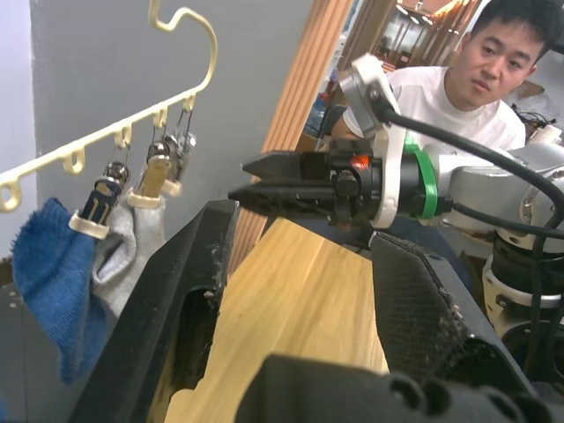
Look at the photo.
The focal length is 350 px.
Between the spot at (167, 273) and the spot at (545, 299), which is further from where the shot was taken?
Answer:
The spot at (545, 299).
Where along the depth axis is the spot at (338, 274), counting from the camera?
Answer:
52.2 cm.
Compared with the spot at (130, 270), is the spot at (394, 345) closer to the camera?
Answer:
Yes.
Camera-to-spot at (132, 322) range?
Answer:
5.9 cm.
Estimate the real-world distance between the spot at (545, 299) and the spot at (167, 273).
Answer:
28.7 cm.
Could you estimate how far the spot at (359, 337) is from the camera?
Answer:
42.5 cm.
